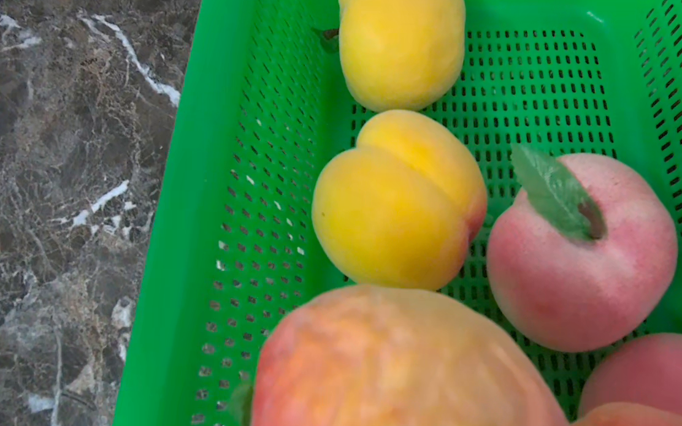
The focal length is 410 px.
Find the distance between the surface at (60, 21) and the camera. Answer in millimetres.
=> 362 millimetres
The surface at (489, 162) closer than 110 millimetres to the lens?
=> nope
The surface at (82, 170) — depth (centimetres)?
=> 30.5 centimetres
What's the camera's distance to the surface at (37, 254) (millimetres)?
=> 286 millimetres
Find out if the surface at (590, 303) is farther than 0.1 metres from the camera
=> yep
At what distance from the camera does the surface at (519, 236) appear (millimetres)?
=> 160 millimetres
